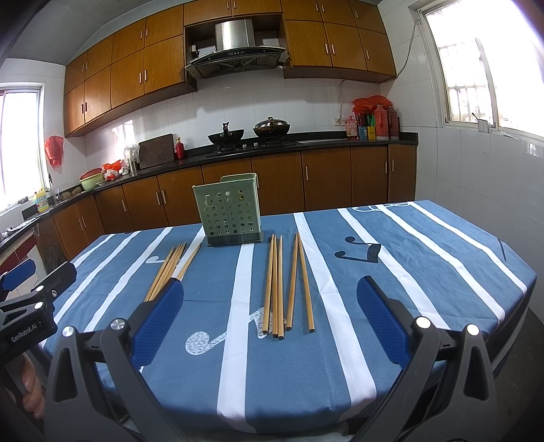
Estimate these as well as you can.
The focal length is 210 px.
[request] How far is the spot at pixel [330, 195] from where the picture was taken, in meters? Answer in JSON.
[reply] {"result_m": 1.63}
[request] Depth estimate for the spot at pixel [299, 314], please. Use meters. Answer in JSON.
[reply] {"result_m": 0.25}
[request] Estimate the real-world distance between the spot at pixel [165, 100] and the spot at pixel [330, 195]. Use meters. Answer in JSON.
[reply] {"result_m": 1.86}
